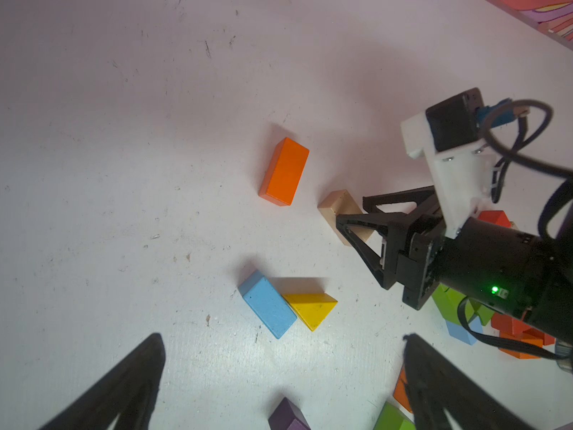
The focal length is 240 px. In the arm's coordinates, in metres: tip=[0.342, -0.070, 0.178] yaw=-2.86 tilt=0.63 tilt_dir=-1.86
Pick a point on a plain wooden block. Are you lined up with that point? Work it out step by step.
Plain wooden block: at (337, 208)
Where the gripper would land if lowered vertically: (222, 271)
Offset right in the image ≈ 0.119 m
Offset up in the image ≈ 0.061 m
Image right, in the arm's axes = (cos(yaw), sin(yaw)) = (cos(-2.86), sin(-2.86)) = (-0.961, -0.278)
Image up, in the arm's axes = (-sin(yaw), cos(yaw)) = (0.278, -0.961)
Move = offset right × image right + offset up × image up = 0.119 × (-0.961, -0.278) + 0.061 × (0.278, -0.961) = (-0.097, -0.092) m
New position = tip + move = (0.342, -0.070) + (-0.097, -0.092) = (0.245, -0.162) m
Distance to move = √((-0.097)² + (-0.092)²) = 0.134 m
Lined up (within 0.02 m)? 0.134 ≥ 0.02, so no
